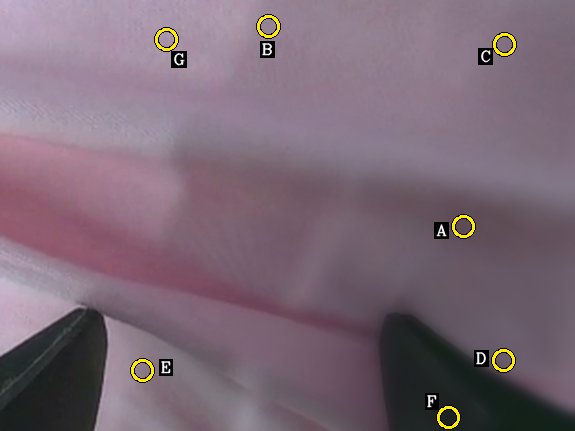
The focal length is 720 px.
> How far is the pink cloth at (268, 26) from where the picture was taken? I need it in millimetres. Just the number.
149
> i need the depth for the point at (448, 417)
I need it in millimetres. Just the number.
101
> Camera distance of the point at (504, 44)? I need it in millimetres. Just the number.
142
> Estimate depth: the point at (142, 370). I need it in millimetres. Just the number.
168
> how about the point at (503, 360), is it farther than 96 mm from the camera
Yes.
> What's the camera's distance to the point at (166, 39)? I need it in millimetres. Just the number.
154
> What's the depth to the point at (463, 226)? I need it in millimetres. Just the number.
148
